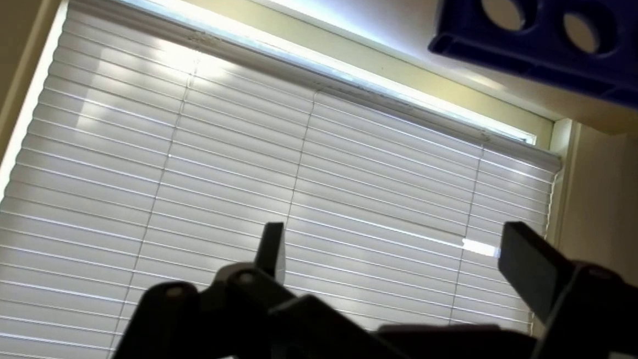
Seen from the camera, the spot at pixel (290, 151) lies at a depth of 64.0 centimeters.
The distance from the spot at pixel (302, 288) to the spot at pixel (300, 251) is 5.7 centimeters.
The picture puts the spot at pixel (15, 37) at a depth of 52.2 centimeters.
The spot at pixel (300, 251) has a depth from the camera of 62.9 centimeters.
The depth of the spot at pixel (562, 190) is 76.5 centimeters.
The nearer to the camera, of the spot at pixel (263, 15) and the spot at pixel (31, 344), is the spot at pixel (31, 344).
